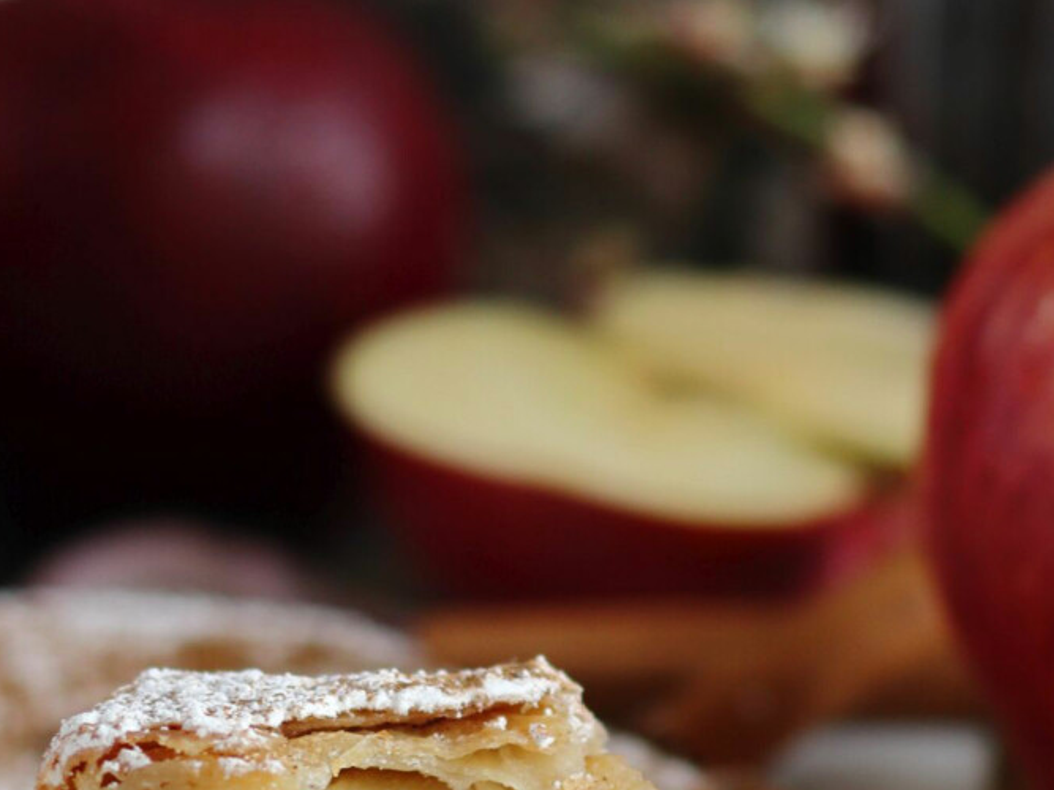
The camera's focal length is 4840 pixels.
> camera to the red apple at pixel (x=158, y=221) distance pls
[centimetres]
Maybe 64.7 cm.
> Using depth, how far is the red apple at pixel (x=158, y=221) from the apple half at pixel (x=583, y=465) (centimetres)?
Somewhere around 8.6 cm.
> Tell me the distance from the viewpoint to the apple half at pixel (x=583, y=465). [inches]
Somewhere near 23.3 in.
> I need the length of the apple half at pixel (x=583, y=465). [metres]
Estimated 0.066 m.
